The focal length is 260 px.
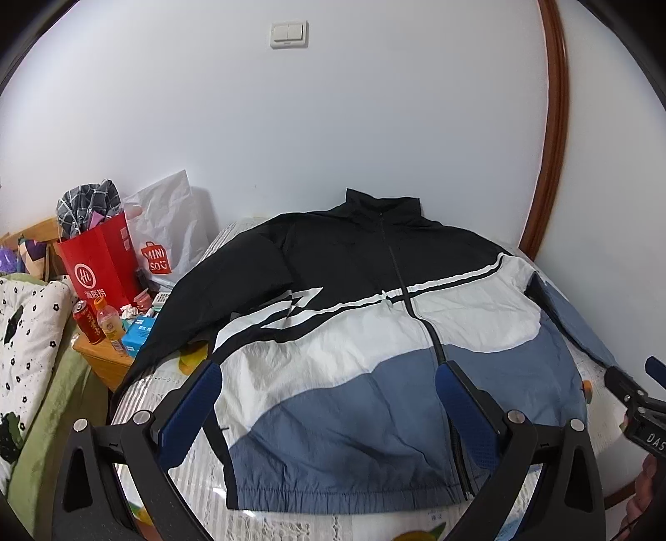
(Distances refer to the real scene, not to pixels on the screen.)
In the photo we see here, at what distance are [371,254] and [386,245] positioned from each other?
0.054 m

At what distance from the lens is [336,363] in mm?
295

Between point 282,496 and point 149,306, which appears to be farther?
point 149,306

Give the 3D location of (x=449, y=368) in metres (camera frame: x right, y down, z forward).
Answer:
(0.049, 0.033, 0.093)

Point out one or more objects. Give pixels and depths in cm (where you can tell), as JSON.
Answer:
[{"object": "jacket", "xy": [375, 333], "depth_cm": 32.5}, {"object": "black sleeve", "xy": [179, 316], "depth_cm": 34.0}, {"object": "bed", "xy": [201, 489], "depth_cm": 15.7}, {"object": "nightstand", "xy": [104, 362]}, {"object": "bottle", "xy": [110, 329], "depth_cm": 40.4}]

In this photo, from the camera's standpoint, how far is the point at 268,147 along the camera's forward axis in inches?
21.85

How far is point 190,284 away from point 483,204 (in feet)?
2.540

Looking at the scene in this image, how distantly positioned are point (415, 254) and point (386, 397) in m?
0.365

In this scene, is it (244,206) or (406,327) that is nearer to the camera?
(406,327)

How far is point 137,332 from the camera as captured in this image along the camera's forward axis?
1.449 ft

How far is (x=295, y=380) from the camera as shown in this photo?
0.266 m

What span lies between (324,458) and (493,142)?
799 mm

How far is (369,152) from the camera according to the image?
0.566 meters

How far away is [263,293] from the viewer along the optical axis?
377mm

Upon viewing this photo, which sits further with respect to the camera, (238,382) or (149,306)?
(149,306)

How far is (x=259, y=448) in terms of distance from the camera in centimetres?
18.9

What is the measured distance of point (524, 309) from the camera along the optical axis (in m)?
0.393

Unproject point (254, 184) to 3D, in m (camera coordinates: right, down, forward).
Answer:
(-0.196, -0.270, 0.607)
